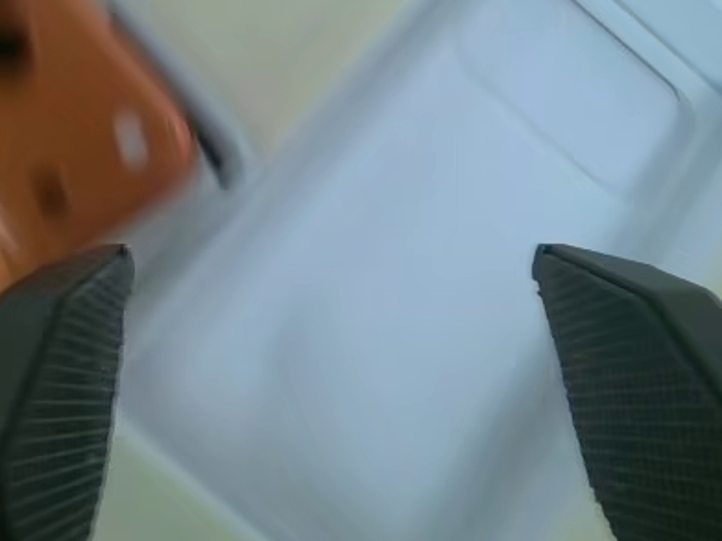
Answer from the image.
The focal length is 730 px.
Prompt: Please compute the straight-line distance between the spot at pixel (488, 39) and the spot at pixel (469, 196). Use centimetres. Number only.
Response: 5.9

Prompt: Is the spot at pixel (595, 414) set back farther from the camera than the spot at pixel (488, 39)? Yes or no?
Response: No.

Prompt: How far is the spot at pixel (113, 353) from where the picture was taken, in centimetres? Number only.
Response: 9.0

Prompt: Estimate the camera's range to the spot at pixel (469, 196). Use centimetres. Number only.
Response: 23.2

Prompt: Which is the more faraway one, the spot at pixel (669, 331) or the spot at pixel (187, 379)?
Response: spot at pixel (187, 379)

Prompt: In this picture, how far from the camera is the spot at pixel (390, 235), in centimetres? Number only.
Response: 21.8

